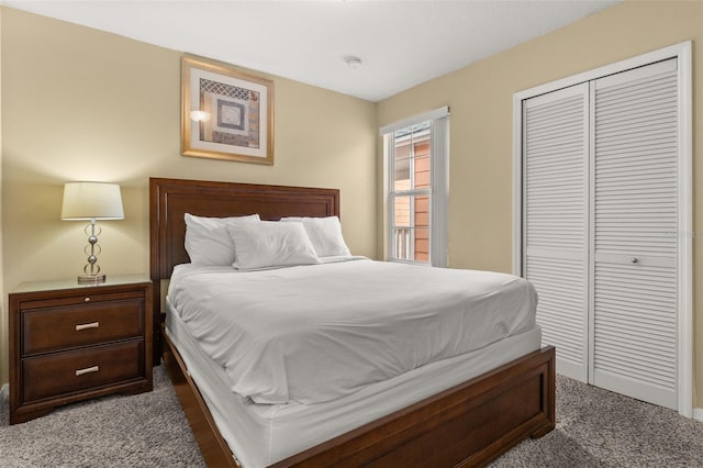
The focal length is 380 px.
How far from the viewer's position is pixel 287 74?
363 cm

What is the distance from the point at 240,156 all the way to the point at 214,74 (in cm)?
73

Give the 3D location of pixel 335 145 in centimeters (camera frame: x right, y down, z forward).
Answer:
(-17, -97, 412)

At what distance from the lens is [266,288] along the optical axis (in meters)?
1.89

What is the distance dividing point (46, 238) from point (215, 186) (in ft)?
4.04

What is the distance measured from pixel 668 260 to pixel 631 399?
35.8 inches

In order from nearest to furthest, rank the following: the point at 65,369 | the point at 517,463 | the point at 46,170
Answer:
the point at 517,463 < the point at 65,369 < the point at 46,170

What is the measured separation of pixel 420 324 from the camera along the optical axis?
4.93 feet

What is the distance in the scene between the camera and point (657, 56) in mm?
2311

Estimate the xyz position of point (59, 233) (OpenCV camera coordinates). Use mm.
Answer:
(-2068, -4, 2664)

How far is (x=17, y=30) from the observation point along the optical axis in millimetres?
2527

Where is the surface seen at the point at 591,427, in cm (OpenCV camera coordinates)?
(130, 105, 204)

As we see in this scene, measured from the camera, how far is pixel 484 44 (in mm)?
3047

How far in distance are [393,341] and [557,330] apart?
2070mm

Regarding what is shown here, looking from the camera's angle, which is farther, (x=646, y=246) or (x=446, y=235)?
(x=446, y=235)

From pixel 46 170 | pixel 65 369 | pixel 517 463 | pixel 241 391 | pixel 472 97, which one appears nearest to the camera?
pixel 241 391

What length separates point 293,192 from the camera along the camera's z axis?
3721 millimetres

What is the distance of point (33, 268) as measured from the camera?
2.59 meters

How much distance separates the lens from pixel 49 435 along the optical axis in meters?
1.96

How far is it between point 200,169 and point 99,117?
2.62ft

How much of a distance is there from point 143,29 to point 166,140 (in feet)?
2.67

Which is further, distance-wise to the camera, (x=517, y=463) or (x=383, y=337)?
(x=517, y=463)
